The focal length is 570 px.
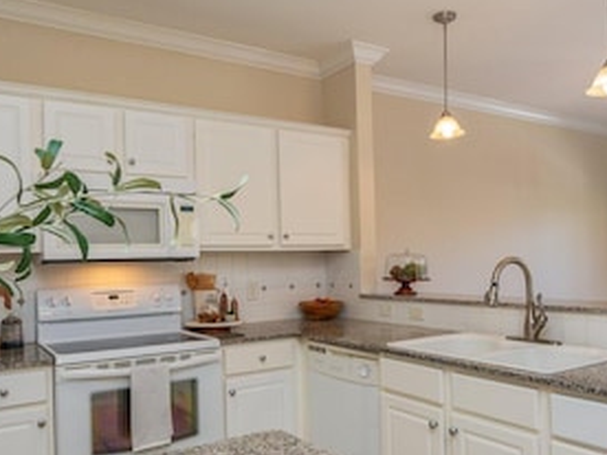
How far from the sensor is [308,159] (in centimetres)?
359

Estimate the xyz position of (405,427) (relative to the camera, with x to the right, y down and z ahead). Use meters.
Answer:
(0.45, 0.88, 2.41)

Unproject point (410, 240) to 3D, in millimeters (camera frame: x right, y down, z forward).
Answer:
(857, 118, 4479)

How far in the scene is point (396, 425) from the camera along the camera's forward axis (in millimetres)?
2450

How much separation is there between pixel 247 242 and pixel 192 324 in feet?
1.86

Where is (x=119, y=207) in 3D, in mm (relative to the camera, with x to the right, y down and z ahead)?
(-928, -90, 2918)

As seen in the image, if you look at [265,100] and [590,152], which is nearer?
[265,100]

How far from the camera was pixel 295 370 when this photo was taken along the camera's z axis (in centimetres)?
309

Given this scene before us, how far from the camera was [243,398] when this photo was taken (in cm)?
288

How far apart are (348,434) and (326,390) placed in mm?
274

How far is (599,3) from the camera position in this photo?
3.21m

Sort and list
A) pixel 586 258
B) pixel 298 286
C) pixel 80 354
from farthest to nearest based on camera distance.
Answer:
pixel 586 258 → pixel 298 286 → pixel 80 354

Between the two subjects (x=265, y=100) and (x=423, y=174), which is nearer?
(x=265, y=100)

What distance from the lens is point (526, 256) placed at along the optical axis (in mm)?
5254

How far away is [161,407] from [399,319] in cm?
147

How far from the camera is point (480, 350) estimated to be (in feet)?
8.96

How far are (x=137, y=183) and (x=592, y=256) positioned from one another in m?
6.13

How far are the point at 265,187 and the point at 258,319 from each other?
87 centimetres

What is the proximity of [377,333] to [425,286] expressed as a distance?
157 cm

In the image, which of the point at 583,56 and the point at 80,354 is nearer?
the point at 80,354

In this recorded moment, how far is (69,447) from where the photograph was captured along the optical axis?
239cm

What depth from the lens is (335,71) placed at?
3976 mm

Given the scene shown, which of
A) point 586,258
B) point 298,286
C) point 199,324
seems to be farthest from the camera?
point 586,258
